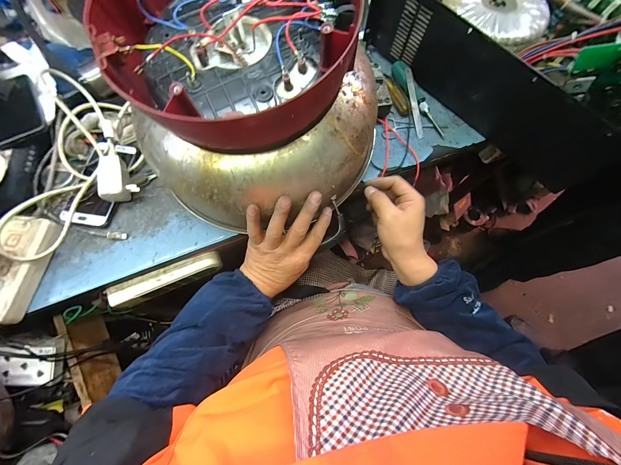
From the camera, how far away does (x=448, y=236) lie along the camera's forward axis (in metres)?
1.264

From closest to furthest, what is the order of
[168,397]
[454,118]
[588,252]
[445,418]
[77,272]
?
[445,418] → [168,397] → [77,272] → [454,118] → [588,252]

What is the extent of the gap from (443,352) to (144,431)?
0.947 ft

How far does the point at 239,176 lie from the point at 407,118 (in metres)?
0.357

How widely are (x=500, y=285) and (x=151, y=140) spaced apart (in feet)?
4.804

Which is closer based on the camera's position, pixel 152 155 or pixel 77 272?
pixel 152 155

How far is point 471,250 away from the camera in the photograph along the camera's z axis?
4.142 ft

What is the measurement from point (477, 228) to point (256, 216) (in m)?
1.312

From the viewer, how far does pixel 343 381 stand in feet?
0.707

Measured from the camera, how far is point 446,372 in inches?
9.52

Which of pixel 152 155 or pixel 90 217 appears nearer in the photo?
pixel 152 155

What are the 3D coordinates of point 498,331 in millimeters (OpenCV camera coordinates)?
(245, 130, 345)

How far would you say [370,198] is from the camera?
39.8 centimetres

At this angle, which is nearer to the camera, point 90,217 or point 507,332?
point 507,332

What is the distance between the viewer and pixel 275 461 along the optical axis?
0.167 m

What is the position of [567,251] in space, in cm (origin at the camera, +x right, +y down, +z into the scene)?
(100.3, 7.6, 102.8)

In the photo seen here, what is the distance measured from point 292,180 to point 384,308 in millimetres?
236

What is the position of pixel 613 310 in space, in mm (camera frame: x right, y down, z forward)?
(1370, 355, 1193)

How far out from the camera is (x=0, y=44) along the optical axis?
49.2cm

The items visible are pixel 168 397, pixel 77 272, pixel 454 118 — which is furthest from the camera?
pixel 454 118

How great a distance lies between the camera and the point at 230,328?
350mm

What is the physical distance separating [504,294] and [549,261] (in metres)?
0.231

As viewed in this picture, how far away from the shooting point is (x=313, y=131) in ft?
1.035
